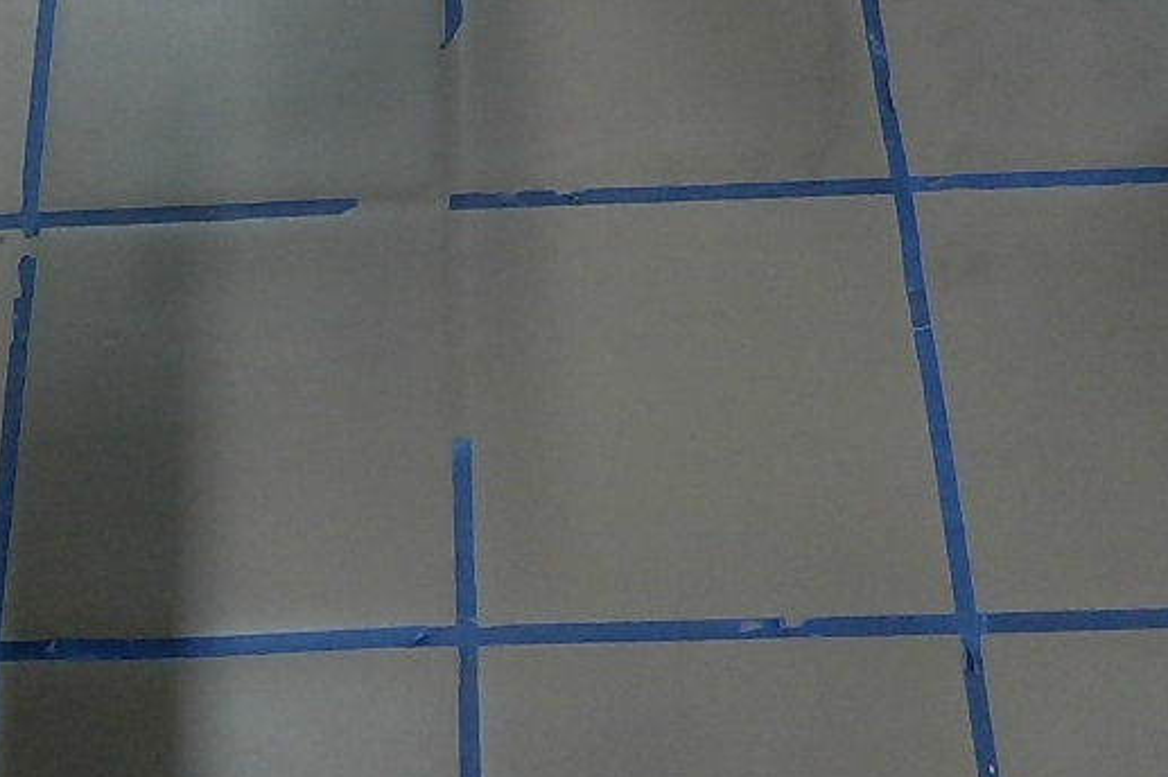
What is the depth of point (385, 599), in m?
0.795
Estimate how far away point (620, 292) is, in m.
0.859
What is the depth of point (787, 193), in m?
0.871
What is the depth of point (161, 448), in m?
0.834
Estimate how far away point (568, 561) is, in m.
0.796
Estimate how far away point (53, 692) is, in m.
0.784
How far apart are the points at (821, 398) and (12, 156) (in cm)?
47.1
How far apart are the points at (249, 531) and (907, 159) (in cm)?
41.3
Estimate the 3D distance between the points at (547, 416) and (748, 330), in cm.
11.7
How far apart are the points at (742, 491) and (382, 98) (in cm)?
29.9
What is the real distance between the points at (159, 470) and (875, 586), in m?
0.369
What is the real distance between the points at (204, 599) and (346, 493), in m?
0.089
